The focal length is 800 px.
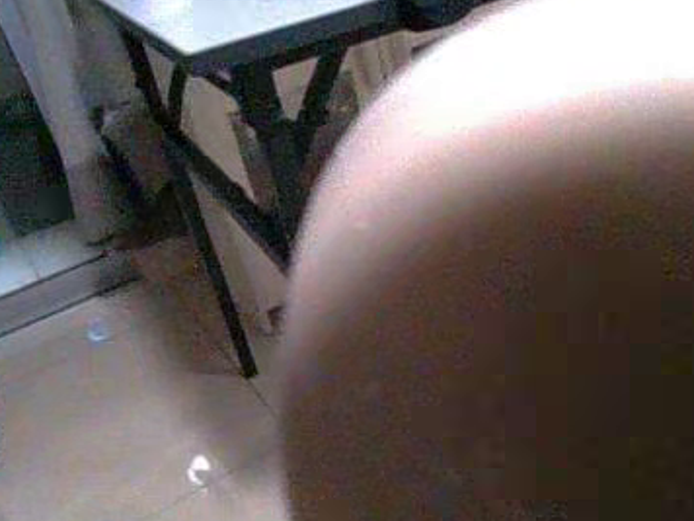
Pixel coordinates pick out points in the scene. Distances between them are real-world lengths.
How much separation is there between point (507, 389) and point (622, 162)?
2.4cm

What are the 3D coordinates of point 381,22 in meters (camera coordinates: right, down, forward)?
(0.027, -0.171, 0.597)

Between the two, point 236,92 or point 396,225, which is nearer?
point 396,225

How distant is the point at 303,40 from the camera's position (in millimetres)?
592

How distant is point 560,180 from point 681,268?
0.045ft

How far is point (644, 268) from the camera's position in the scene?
70 millimetres

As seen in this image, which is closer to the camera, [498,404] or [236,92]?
[498,404]

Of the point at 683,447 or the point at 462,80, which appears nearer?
the point at 683,447

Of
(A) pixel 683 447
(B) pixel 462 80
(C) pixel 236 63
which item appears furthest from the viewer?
(C) pixel 236 63

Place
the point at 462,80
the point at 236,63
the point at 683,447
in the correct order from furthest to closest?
1. the point at 236,63
2. the point at 462,80
3. the point at 683,447

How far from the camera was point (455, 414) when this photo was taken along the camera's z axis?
2.98 inches

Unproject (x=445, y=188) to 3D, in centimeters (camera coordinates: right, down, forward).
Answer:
(1.0, -0.7, 8.0)

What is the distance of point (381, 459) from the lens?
0.081 m

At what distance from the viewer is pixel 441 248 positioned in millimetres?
78

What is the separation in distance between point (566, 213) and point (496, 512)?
29mm

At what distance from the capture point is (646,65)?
0.259ft

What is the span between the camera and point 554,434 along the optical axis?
0.235 feet

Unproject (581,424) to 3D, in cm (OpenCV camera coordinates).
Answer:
(2.2, 1.5, 7.1)

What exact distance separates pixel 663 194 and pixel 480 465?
0.031 meters

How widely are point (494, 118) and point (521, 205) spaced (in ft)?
0.038

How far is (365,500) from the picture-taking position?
8.2 cm

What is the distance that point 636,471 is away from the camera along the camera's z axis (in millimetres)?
70

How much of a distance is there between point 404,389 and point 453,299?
10mm
